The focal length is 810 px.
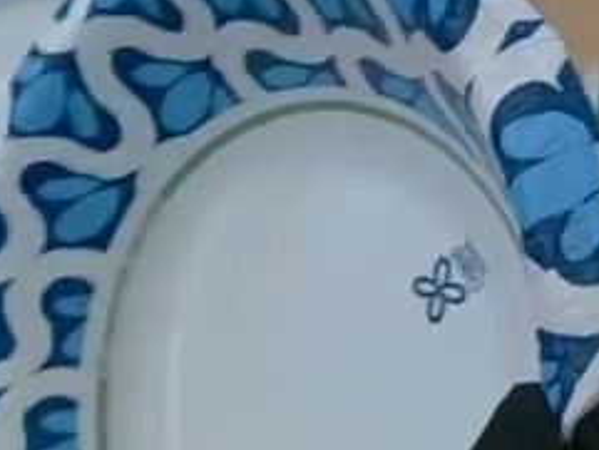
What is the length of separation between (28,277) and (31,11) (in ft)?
0.88

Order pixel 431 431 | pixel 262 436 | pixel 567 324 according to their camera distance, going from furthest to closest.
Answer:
1. pixel 262 436
2. pixel 431 431
3. pixel 567 324

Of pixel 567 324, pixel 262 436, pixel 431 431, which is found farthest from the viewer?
pixel 262 436

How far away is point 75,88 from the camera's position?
0.16 m

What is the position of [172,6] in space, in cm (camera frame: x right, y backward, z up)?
(-2.1, -15.5, 3.8)

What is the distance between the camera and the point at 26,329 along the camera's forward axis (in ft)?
0.55

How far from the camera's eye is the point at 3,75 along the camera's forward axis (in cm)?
40.3

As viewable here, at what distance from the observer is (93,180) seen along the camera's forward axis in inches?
6.69

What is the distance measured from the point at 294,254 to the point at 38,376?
5.5 centimetres

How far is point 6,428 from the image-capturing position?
163 millimetres

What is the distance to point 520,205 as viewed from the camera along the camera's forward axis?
0.10m

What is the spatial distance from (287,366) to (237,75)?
55 millimetres

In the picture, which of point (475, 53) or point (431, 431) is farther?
point (431, 431)

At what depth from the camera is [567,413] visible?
87mm

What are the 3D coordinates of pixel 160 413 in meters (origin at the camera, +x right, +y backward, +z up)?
(-0.027, -0.168, -0.038)

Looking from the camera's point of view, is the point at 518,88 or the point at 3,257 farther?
the point at 3,257

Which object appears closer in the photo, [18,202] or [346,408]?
[346,408]

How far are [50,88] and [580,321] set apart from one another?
0.367 ft

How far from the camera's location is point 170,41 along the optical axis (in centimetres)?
15.9

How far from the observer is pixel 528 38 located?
10.4 centimetres

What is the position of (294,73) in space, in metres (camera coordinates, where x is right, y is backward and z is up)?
(0.000, -0.155, 0.028)

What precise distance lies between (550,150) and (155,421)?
10.4cm

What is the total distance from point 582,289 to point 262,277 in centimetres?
8.2
